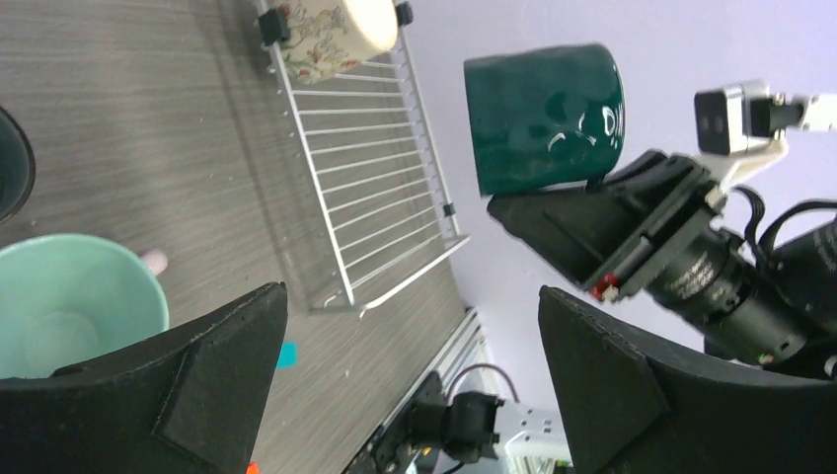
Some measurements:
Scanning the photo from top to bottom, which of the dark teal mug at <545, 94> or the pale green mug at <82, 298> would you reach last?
the pale green mug
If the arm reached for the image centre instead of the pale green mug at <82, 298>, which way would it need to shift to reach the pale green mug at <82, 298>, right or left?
left
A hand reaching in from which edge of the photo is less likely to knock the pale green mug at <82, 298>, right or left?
right
